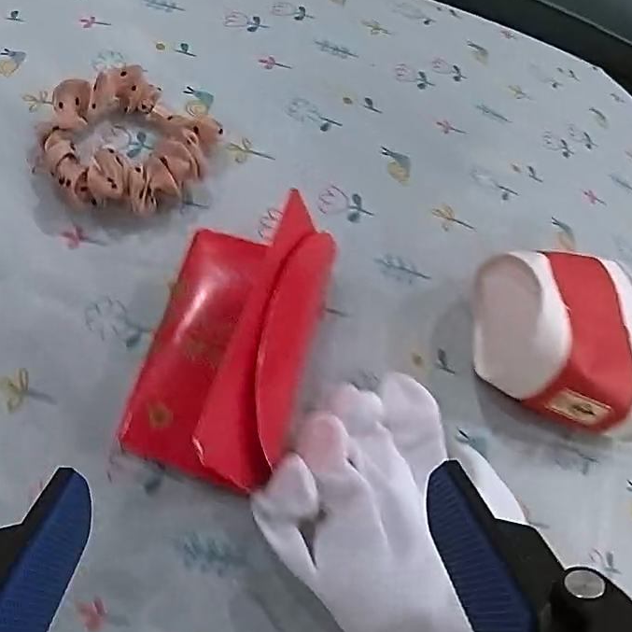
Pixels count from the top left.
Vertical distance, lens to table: 190 millimetres.
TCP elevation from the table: 59 millimetres.
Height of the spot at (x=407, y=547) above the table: 28 millimetres.
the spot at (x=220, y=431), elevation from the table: 28 millimetres.
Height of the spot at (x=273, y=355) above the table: 30 millimetres.
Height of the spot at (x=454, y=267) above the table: 0 millimetres.
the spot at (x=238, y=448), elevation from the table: 22 millimetres.
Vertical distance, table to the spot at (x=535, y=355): 37 millimetres.
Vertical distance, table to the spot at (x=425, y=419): 16 millimetres.
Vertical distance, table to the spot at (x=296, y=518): 16 millimetres.
